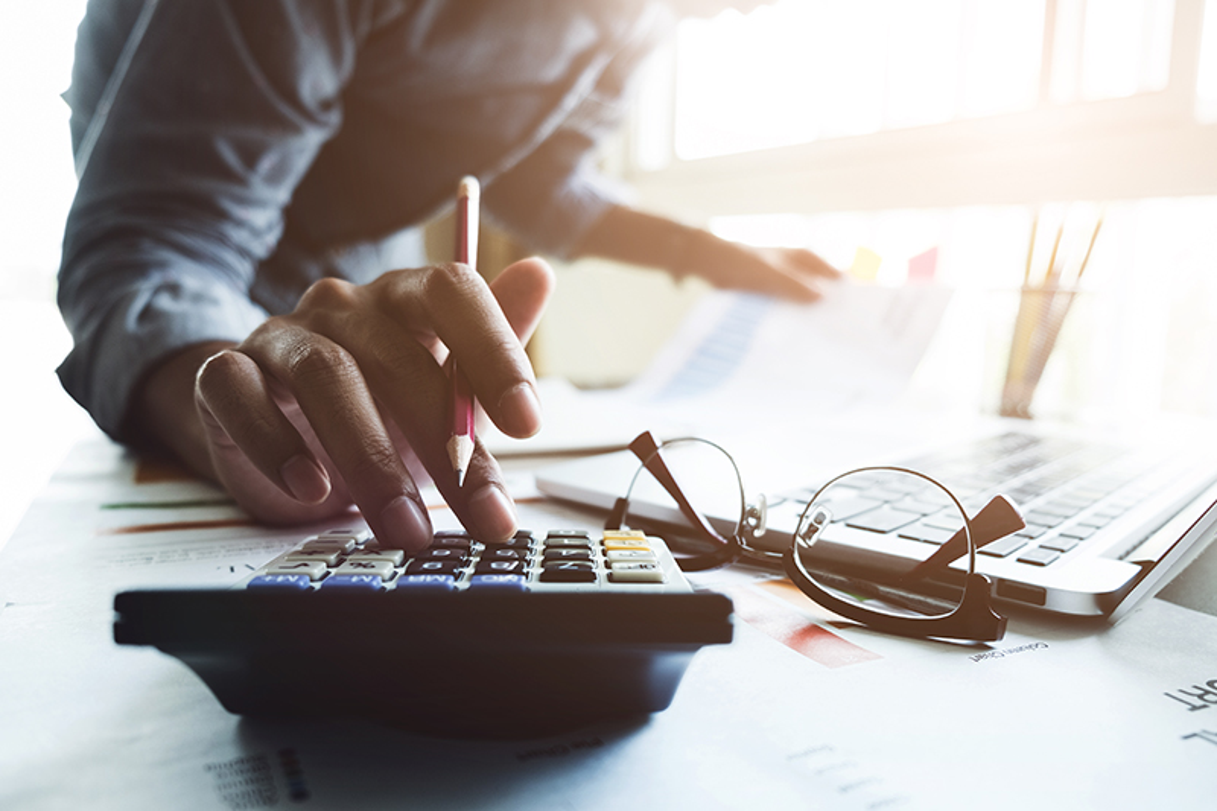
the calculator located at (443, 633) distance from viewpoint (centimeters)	18
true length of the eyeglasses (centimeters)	13
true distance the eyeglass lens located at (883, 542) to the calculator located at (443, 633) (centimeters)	17
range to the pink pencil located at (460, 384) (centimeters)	28
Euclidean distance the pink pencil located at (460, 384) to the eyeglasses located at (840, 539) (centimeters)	14
